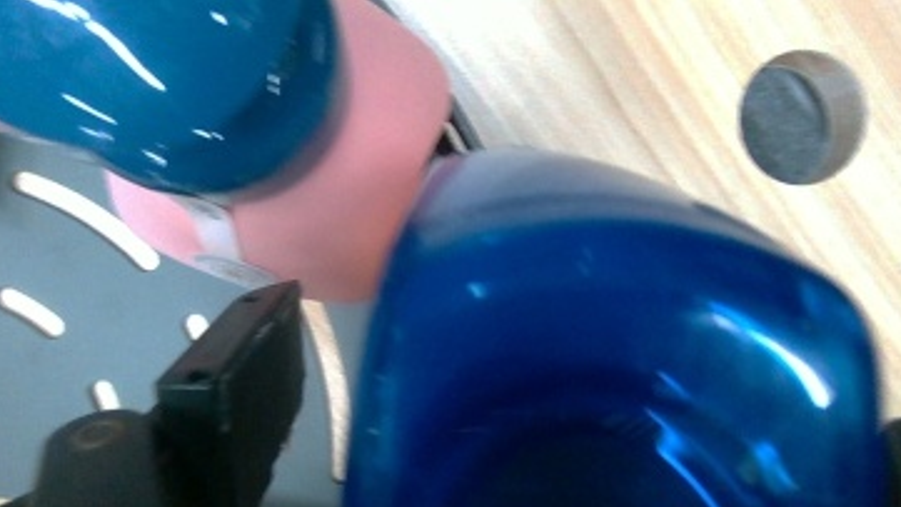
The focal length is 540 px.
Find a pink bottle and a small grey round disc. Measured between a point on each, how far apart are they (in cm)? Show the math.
Pink bottle: pixel (353, 208), depth ≈ 9.4 cm
Small grey round disc: pixel (804, 116), depth ≈ 20.7 cm
Difference across the image ≈ 16.8 cm
Depth difference = 20.7 − 9.4 = 11.3 cm
Total distance = √(difference across the image² + depth difference²) = √(16.8² + 11.3²) = 20.2 cm
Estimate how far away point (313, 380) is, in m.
0.20
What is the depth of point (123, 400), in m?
0.19
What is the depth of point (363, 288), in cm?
11.5
